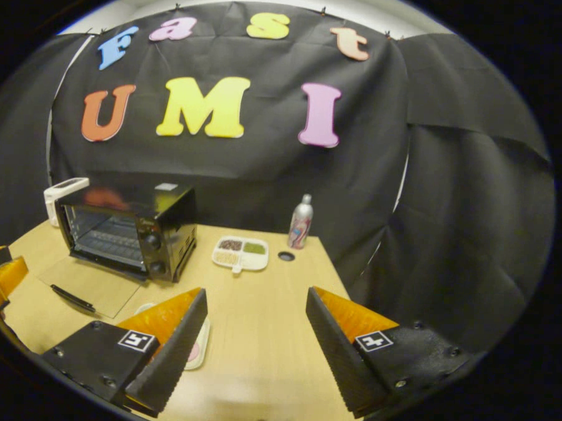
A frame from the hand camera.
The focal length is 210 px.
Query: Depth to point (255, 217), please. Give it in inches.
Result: 31.5 inches
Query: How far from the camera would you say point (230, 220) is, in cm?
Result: 79.2 centimeters
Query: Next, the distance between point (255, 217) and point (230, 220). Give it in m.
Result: 0.100 meters
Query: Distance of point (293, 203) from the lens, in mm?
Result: 796 millimeters
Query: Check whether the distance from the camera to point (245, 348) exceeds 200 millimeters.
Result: Yes
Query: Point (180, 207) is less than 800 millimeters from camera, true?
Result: Yes
